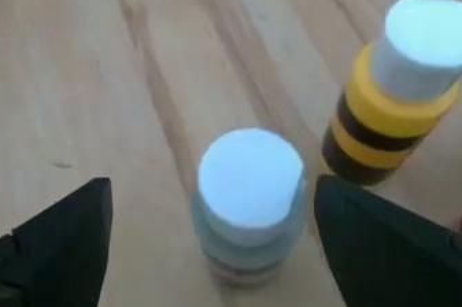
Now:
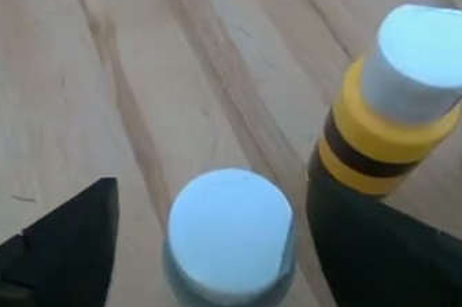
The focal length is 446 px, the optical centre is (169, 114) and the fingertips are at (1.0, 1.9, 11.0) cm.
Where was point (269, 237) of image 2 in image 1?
[281, 185]
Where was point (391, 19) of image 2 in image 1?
[397, 8]
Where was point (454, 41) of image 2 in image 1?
[452, 28]
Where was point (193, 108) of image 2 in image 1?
[218, 90]
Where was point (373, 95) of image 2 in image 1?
[381, 75]
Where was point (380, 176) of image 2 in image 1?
[388, 149]
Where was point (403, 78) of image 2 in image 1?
[407, 60]
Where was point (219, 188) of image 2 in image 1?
[241, 144]
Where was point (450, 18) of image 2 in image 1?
[449, 7]
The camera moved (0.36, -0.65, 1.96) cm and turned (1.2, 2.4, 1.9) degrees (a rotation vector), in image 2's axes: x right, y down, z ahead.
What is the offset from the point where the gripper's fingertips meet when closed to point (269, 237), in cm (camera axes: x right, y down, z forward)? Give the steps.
Same point in image 1: (281, 185)
Lens distortion: small
With the camera's turn undone = (281, 185) rotated by (-1.2, -2.4, -1.9) degrees = (264, 190)
Disparity in y = 190 - 237 = -47 px
Pixels from centre = 190 - 114 = 76 px
Depth = (focal length * move down - pixels from centre * move ahead) / disparity = (446 * (-0.65) - 76 * 1.96) / (-47) = (-289.9 - 148.96) / (-47) = -438.86 / (-47) = 9.3 cm
Right of the camera = (x - centre x) * depth / focal length = (269 - 169) * 9.3 / 446 = 2.1 cm
Down from the camera = (y - centre y) * depth / focal length = (237 - 114) * 9.3 / 446 = 2.6 cm
Offset = (right, down, depth) - fingertips = (2.1, 2.6, 9.3) - (1.0, 1.9, 11.0) = (1.1, 0.7, -1.7) cm
Between the fingers? yes
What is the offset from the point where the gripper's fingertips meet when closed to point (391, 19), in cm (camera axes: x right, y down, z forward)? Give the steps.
Same point in image 1: (397, 8)
Lens distortion: small
With the camera's turn undone = (397, 8) rotated by (-1.2, -2.4, -1.9) degrees = (370, 13)
Disparity in x = 370 - 391 = -21 px
Pixels from centre = 370 - 169 = 201 px
Depth = (focal length * move right - pixels from centre * move ahead) / disparity = (446 * 0.36 - 201 * 1.96) / (-21) = (160.56 - 393.96) / (-21) = -233.4 / (-21) = 11.1 cm
Right of the camera = (x - centre x) * depth / focal length = (391 - 169) * 11.1 / 446 = 5.5 cm
Down from the camera = (y - centre y) * depth / focal length = (19 - 114) * 11.1 / 446 = -2.4 cm
Offset = (right, down, depth) - fingertips = (5.5, -2.4, 11.1) - (1.0, 1.9, 11.0) = (4.5, -4.3, 0.1) cm
Between the fingers? no
